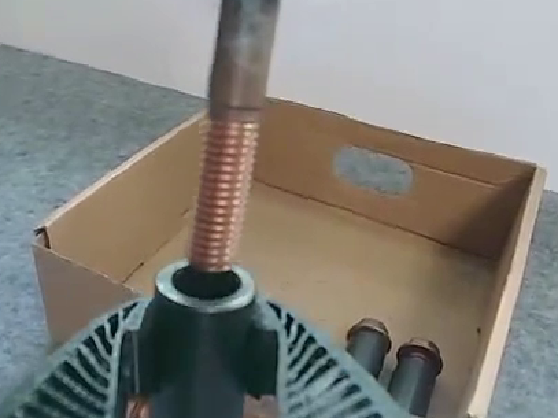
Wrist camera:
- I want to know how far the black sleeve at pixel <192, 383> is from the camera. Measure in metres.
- 0.117 m.
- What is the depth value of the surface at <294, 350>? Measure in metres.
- 0.110 m.
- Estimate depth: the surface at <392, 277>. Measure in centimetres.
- 34.9 cm.
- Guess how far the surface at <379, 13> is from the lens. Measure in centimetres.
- 42.0 cm.
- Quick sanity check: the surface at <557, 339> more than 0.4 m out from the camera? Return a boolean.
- False
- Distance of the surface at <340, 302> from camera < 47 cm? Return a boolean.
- True
